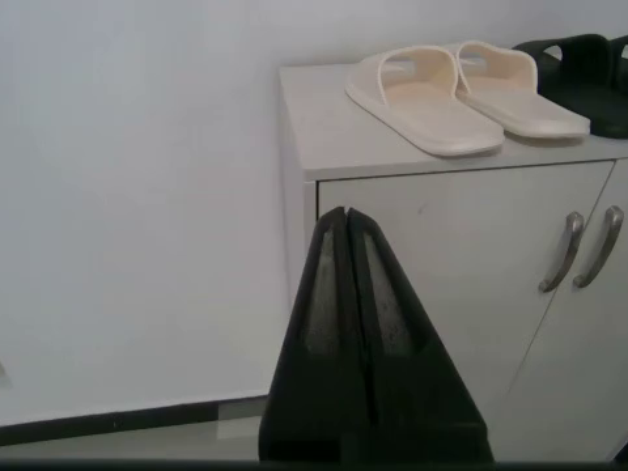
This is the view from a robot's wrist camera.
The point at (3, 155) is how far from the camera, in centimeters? I'd say 49.2 centimeters.
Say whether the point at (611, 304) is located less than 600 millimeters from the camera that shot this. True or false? True.
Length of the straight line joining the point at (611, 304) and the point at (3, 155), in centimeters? I get 67.8 centimeters.
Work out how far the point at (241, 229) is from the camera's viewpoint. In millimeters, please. Looks like 590 millimeters.
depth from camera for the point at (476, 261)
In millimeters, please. I'd say 344 millimeters.
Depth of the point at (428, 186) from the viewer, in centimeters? Estimated at 29.4 centimeters.
